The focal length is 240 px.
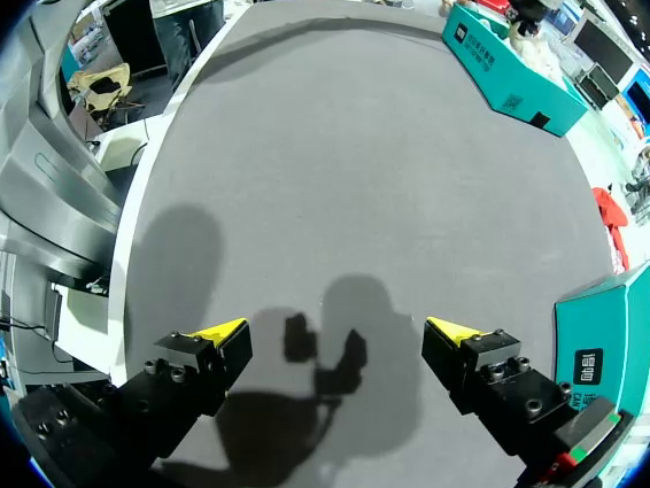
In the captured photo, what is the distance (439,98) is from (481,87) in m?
0.159

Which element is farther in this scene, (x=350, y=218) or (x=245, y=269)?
(x=350, y=218)

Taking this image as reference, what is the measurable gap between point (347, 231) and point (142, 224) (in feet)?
0.904

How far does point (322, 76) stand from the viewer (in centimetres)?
35.9

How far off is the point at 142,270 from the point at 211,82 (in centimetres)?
36.2

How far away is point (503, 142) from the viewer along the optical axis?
33.6 centimetres

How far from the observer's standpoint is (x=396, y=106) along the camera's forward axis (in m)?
0.341

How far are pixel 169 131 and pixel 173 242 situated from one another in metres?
0.210

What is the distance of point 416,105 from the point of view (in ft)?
1.133

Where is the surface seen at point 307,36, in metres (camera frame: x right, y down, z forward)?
(-0.048, -0.488, 0.418)

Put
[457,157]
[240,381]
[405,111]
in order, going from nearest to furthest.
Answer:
[240,381]
[457,157]
[405,111]

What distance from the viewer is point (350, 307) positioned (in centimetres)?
24.5

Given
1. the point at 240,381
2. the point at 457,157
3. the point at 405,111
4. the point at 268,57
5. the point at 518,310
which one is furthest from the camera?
the point at 268,57

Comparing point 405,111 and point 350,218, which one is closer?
point 350,218

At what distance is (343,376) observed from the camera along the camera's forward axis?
0.729 ft

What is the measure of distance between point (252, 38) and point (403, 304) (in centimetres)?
65.0

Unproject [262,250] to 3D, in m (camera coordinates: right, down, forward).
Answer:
(-0.068, 0.008, 0.260)

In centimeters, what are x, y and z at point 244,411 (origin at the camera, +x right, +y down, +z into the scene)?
(-8.8, 17.9, 20.4)

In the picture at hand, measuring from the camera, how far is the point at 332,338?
0.769 ft

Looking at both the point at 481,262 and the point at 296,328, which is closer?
the point at 296,328

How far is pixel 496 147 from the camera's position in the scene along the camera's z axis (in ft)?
1.081

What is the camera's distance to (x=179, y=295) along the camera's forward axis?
0.789 ft

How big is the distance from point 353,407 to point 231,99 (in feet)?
1.542
